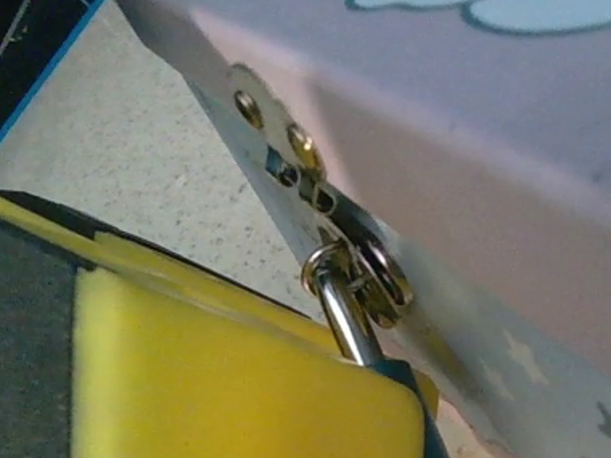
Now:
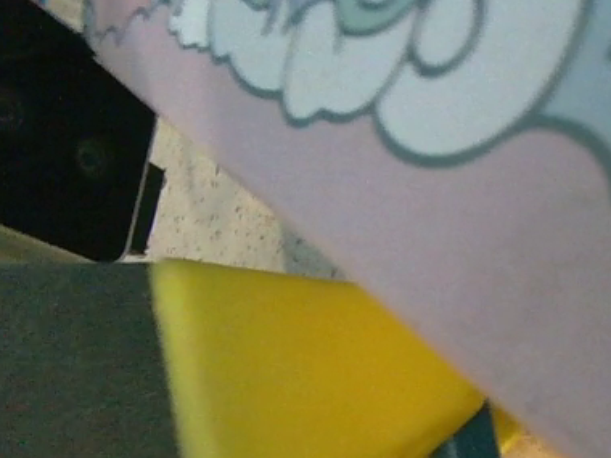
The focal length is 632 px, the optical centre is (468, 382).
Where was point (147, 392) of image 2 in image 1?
moved
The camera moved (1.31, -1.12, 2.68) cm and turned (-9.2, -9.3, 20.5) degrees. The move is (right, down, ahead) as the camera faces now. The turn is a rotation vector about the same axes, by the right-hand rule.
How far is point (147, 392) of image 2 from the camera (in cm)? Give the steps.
Match in image 1: it moved, so can't triangulate
Depth ≈ 6.9 cm
